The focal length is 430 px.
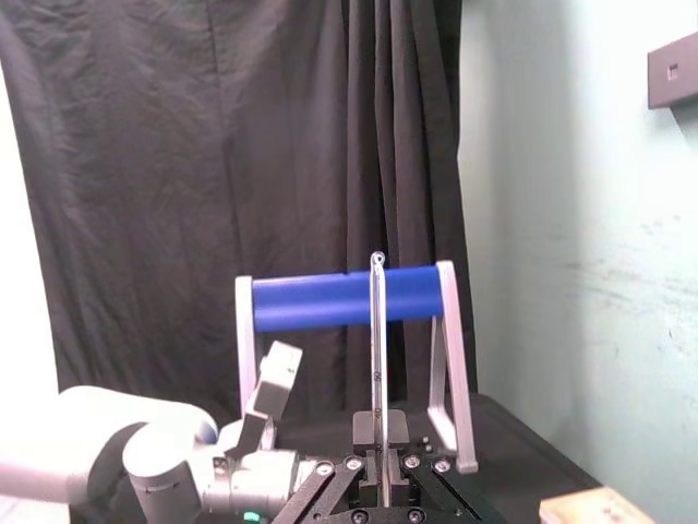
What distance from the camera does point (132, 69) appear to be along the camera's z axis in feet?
4.110

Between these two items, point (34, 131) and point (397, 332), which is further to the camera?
point (34, 131)

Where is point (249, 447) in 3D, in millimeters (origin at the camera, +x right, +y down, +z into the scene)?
(-85, 145, 348)

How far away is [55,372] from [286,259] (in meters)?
0.834

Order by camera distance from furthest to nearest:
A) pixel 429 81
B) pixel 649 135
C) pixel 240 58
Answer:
pixel 240 58 > pixel 429 81 > pixel 649 135

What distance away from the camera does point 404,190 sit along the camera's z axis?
0.937 m

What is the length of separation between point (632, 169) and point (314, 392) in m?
0.926

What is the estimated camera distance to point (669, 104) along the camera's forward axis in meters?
0.649

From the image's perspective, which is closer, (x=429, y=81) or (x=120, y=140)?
(x=429, y=81)

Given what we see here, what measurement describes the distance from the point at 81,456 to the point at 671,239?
85.2 cm

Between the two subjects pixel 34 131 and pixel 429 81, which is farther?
pixel 34 131

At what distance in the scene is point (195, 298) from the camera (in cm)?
130.6

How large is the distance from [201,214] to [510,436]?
1022 mm

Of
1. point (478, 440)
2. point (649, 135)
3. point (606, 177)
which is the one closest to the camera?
point (478, 440)

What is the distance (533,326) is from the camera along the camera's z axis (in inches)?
43.36

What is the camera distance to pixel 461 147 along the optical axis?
4.502 feet

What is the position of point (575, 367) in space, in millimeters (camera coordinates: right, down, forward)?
(501, 222, 963)

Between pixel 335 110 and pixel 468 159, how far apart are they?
455 mm

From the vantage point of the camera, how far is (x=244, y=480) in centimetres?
36.6

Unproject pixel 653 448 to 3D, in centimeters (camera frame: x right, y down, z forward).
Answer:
(54.8, 32.7, 77.5)

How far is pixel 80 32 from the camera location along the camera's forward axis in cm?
127.0

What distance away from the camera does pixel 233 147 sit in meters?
1.243

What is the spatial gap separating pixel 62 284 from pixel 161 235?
1.224 ft
